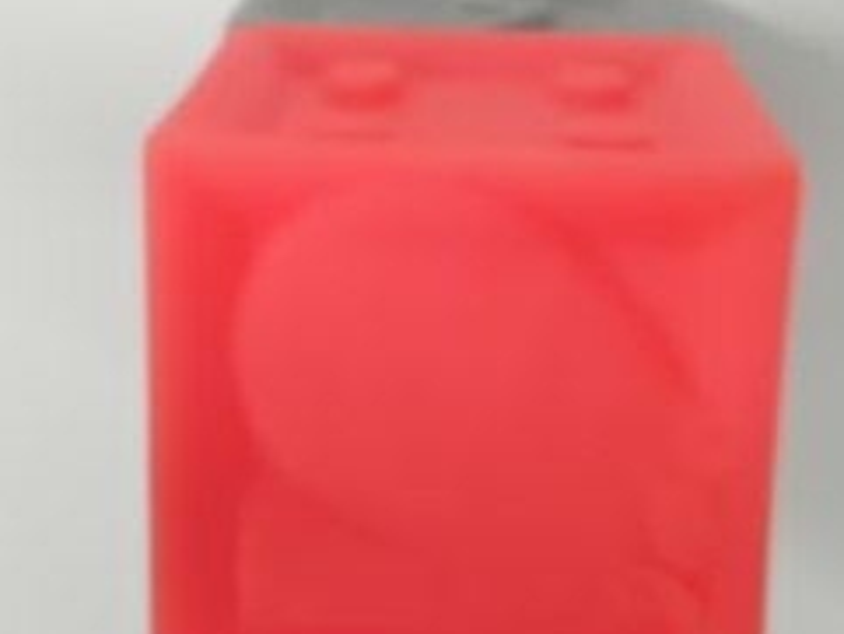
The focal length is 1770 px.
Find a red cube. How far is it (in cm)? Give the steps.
Location: (467, 274)
Opposite edges: (152, 367), (778, 386)
Span in pixels = √((778 − 152)² + (386 − 367)²) = 626 px
Actual span ≈ 5.4 cm
Distance from the camera = focal length × actual span / span in pixels = 1770 × 5.4 / 626 = 15.3 cm
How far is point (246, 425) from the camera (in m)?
0.153
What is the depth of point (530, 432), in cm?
15.3
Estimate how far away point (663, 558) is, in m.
0.156
